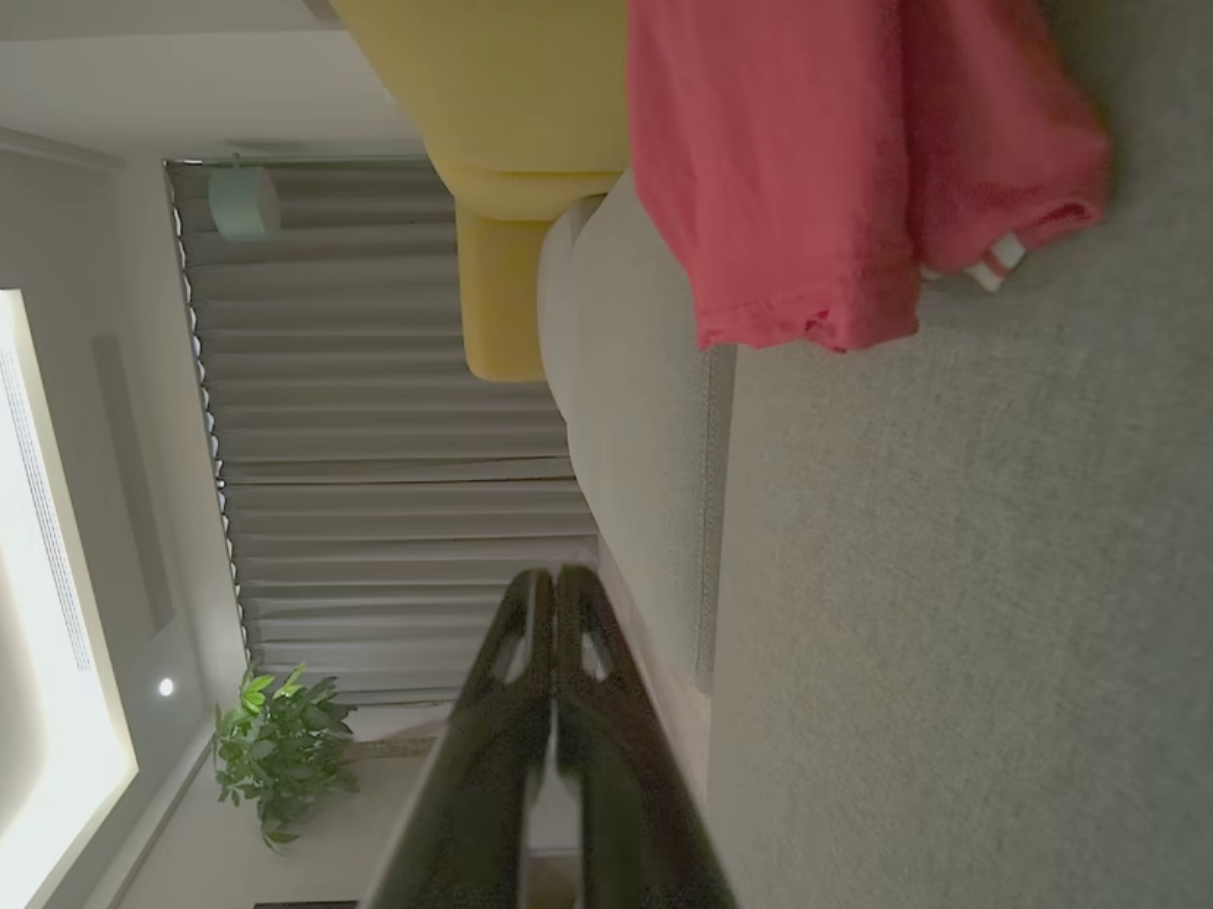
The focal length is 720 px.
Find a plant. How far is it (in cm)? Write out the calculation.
Position in the image: (284, 735)
Endpoints: (220, 799), (341, 704)
Span in pixels = √((341 − 220)² + (799 − 704)²) = 154 px
Physical span ≈ 76.6 cm
Distance from the camera = focal length × physical span ÷ span in pixels = 720 × 76.6 ÷ 154 = 358.1 cm
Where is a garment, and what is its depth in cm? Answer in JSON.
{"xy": [869, 139], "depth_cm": 14.6}
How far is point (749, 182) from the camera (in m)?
0.206
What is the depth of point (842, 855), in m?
0.237
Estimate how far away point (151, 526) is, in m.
3.636
